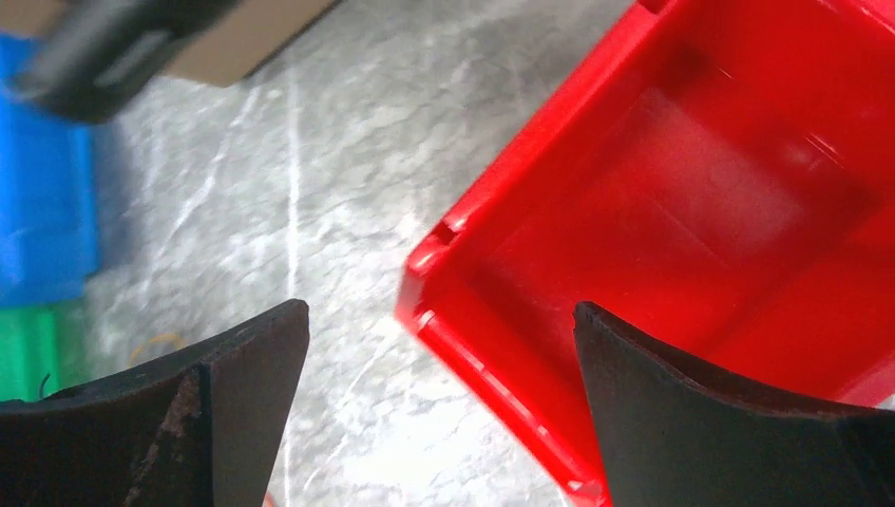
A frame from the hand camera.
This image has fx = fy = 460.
left or right to line up w/ the blue bin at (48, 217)?
A: left
B: right
=> A
how far is the blue bin in front of gripper along the direction its pointing
A: 1 inch
B: 4 inches
C: 2 inches
D: 7 inches
=> B
